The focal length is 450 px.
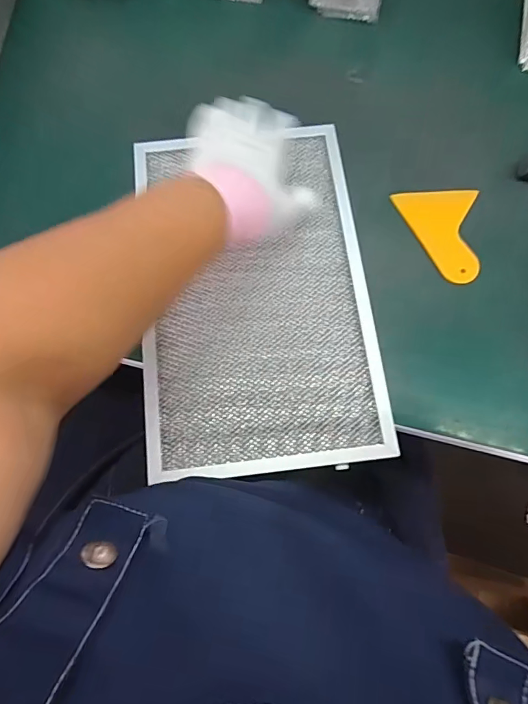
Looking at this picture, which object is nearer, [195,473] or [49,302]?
[49,302]

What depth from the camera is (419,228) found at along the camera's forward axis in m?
0.447

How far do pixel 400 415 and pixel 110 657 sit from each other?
0.972ft

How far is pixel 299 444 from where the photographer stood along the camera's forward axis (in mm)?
384

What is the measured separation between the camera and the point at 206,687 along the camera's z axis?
15.0cm

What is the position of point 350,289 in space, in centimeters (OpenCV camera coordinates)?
(8.1, -5.8, 42.2)

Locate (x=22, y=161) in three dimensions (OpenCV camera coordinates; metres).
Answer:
(-0.261, -0.206, 0.490)

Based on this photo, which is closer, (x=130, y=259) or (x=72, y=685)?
(x=72, y=685)

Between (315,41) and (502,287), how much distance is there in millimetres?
359

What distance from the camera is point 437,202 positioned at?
17.82 inches

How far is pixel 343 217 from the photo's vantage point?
0.438m

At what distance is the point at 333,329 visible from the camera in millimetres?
415

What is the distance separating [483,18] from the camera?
511mm

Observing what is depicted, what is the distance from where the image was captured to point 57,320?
24.9 cm

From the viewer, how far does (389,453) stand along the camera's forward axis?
373mm

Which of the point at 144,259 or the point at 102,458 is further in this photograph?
the point at 102,458

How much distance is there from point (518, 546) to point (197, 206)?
2.534 feet

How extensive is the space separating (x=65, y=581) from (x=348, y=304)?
31.8 centimetres

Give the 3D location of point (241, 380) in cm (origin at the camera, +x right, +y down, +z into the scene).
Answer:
(-2.0, 2.5, 40.2)

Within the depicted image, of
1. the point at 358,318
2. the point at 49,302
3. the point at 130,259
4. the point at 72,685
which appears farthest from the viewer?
the point at 358,318

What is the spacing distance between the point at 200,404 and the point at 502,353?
0.276 metres

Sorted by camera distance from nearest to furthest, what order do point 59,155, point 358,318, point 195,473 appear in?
point 195,473
point 358,318
point 59,155

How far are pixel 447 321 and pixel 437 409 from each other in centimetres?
8.4
